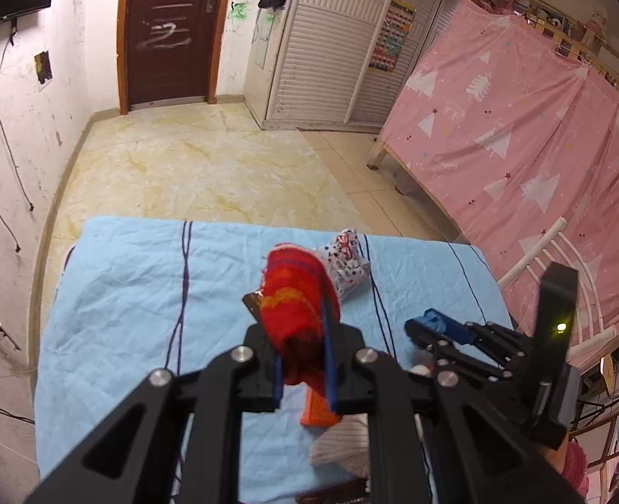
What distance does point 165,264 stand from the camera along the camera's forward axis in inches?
9.27

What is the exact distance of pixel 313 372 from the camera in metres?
0.093

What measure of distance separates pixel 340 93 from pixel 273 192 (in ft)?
3.701

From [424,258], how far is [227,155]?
5.126 ft

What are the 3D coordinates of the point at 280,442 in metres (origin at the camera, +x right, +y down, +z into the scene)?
(-0.022, 0.152, 0.169)

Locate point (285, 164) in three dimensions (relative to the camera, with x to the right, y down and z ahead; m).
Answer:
(-0.157, -0.575, 1.667)

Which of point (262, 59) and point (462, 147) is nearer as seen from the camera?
point (462, 147)

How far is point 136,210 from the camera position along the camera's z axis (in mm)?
1148

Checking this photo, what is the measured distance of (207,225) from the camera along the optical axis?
27.8cm

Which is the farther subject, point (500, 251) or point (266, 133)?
point (266, 133)

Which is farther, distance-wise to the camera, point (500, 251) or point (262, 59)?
point (262, 59)

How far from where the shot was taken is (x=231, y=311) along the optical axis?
229mm

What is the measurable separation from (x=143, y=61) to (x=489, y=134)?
99.54 inches

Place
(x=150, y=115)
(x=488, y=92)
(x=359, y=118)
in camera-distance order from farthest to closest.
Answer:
(x=359, y=118)
(x=150, y=115)
(x=488, y=92)

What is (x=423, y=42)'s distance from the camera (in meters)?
1.663

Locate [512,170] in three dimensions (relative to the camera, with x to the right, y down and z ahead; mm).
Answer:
(1064, -412, 1029)

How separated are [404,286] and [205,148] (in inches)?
65.88

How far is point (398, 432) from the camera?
1.95 inches

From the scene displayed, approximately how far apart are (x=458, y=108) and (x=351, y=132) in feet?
3.896

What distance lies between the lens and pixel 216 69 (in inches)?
69.58

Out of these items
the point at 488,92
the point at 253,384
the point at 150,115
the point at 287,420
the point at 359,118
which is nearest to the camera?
the point at 253,384

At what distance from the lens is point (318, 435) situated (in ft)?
0.590

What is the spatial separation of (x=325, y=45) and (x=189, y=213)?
1.479m
